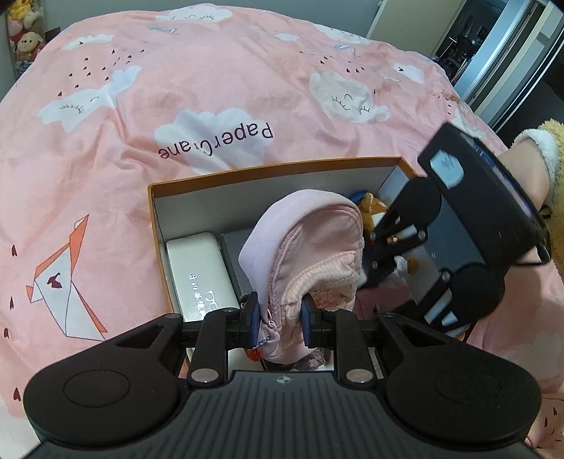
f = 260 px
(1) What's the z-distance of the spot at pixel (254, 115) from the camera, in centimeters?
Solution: It's about 32.8 cm away.
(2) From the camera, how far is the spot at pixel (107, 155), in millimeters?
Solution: Around 270 mm.
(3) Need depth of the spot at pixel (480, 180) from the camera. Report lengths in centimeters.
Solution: 10.5 cm, roughly.
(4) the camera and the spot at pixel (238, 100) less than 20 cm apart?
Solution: no
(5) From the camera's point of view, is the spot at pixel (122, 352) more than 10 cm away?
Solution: no
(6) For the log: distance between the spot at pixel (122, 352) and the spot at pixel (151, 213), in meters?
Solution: I get 0.131 m.
